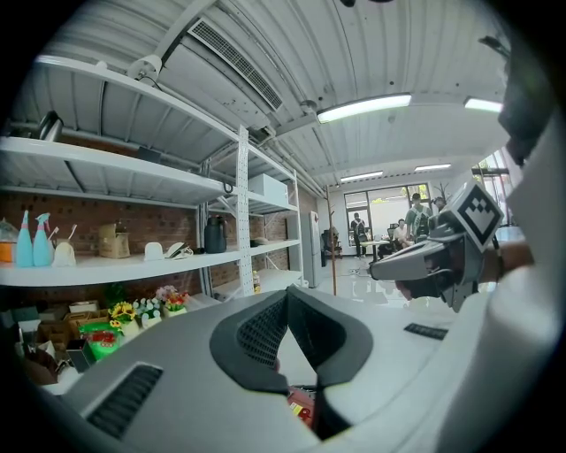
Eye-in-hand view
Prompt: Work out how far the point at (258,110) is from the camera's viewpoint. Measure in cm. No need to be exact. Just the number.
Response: 126

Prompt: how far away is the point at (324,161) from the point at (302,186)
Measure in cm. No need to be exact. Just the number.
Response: 96

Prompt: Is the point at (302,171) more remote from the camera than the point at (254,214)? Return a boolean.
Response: true

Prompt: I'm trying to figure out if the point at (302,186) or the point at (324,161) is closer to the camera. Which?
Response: point at (324,161)

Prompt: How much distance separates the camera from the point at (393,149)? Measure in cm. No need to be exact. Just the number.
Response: 244

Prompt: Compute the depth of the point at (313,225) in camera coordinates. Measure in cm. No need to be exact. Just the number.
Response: 253

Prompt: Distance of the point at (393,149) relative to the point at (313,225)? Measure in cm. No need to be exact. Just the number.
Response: 276

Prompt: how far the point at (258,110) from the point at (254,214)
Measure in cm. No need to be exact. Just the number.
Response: 133

